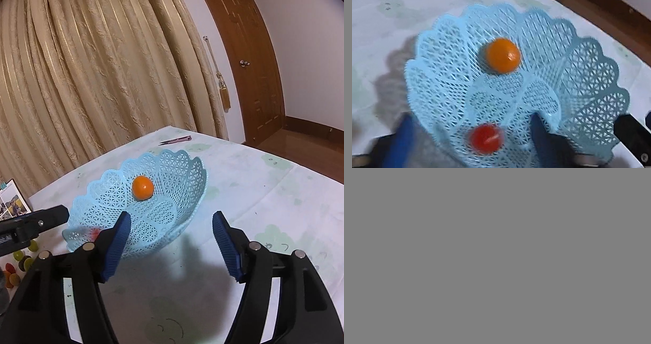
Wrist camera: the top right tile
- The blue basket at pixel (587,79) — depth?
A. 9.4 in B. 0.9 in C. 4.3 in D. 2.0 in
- A.
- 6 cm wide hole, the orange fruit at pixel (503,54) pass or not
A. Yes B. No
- A.
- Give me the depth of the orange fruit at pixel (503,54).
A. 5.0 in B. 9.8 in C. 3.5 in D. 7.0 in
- B.
